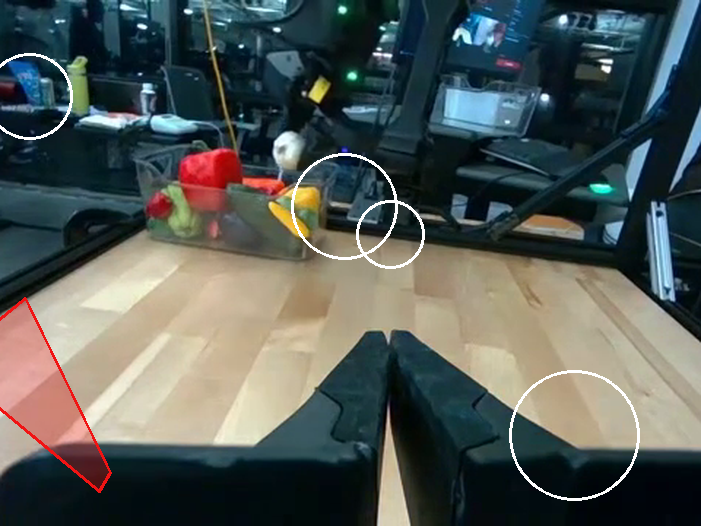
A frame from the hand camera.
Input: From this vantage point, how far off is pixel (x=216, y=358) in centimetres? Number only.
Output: 39.6
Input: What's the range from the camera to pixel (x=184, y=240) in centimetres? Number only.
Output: 63.1
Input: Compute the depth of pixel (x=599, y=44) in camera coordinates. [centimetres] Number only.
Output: 328.8
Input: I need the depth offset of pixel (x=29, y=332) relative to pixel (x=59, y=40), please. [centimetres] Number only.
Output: -253.1
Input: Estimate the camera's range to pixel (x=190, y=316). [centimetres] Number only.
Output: 45.7
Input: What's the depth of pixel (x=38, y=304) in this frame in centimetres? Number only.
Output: 44.5
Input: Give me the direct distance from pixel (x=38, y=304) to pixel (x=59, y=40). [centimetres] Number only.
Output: 325.3
